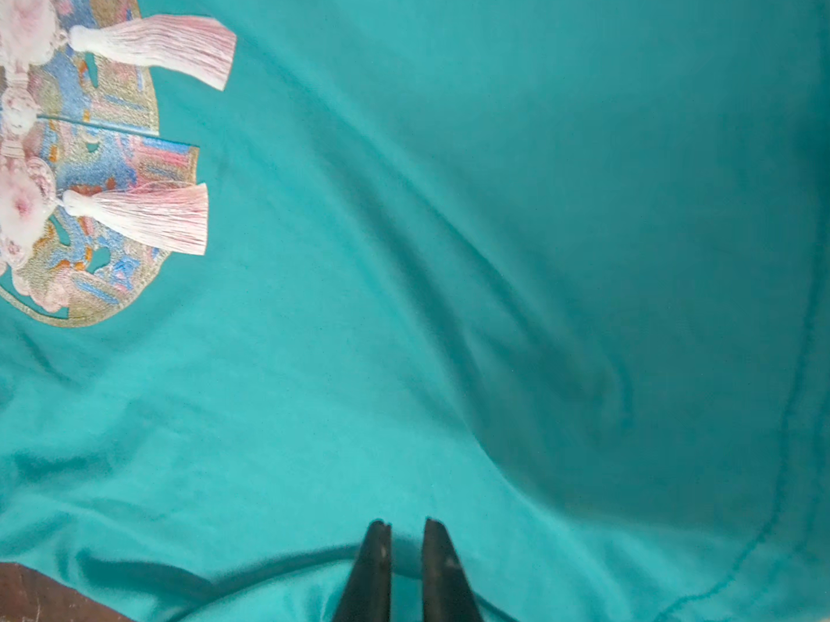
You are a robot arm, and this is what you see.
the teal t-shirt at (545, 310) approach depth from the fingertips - 4.3 centimeters
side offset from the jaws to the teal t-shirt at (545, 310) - right by 4.4 centimeters
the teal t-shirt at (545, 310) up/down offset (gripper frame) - up by 3.5 centimeters
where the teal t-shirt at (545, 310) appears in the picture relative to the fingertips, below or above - above
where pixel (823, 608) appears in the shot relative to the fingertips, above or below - below
